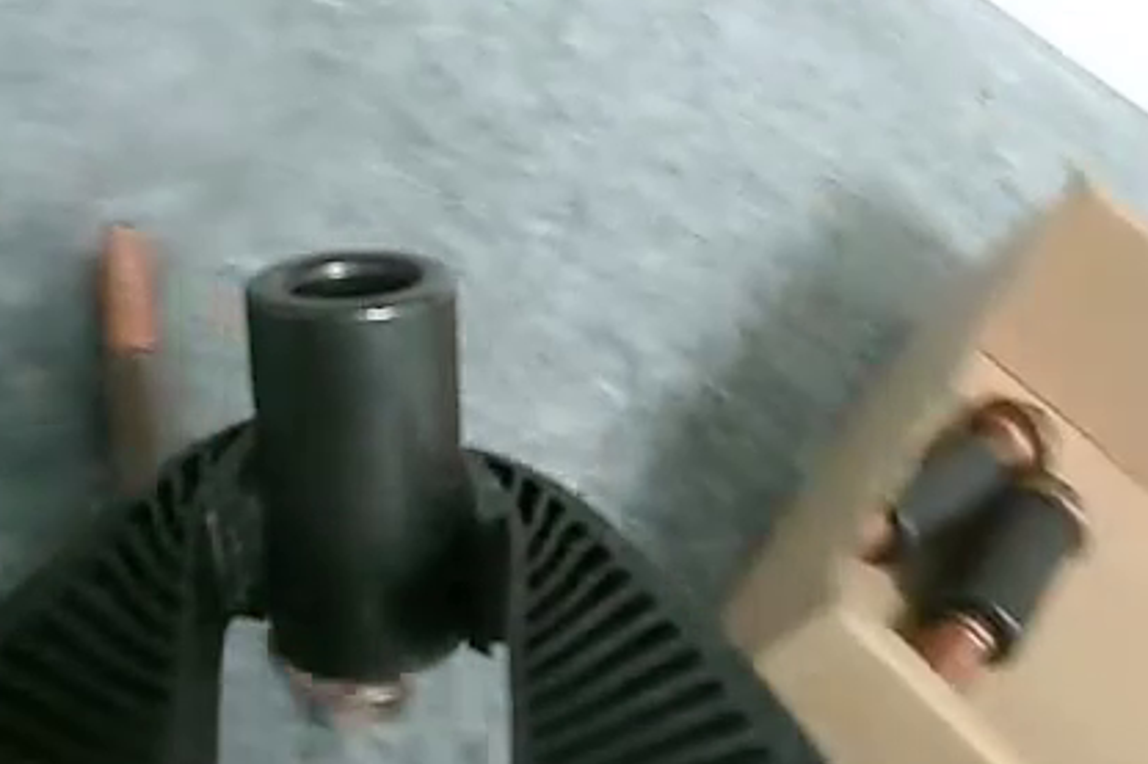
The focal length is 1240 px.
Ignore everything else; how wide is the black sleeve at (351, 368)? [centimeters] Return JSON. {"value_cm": 2.0}
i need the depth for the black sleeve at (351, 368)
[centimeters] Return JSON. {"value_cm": 11.0}
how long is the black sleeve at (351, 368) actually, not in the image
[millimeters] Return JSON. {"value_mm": 41}
